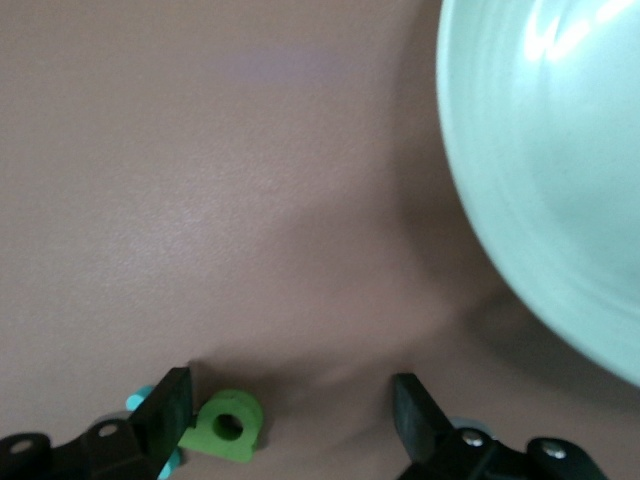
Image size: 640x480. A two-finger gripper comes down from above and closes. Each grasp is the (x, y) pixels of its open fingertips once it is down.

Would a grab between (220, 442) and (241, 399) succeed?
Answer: No

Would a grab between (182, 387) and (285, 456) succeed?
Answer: Yes

